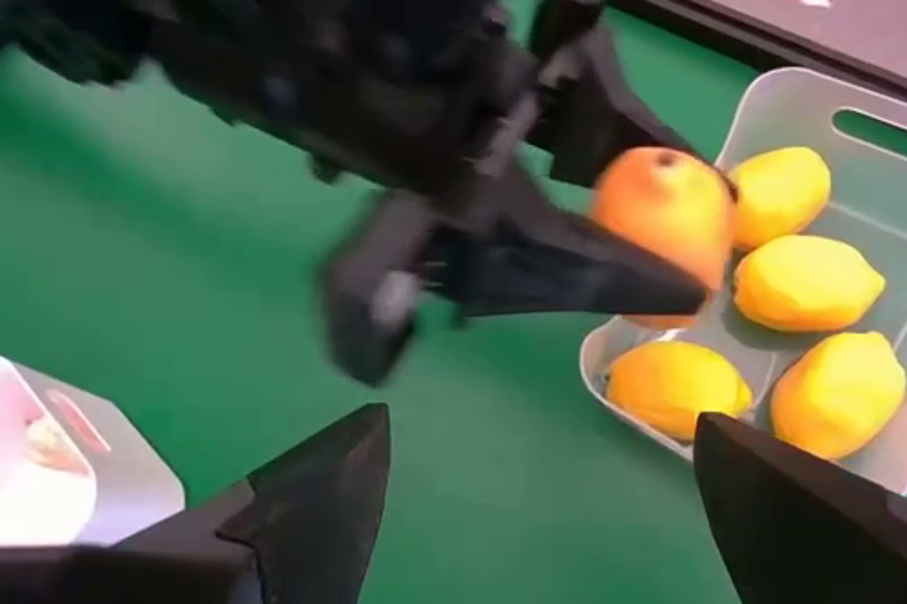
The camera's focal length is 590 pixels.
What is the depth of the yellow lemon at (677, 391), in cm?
28.9
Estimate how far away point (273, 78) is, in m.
0.188
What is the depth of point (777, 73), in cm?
28.6
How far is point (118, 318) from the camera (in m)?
0.435
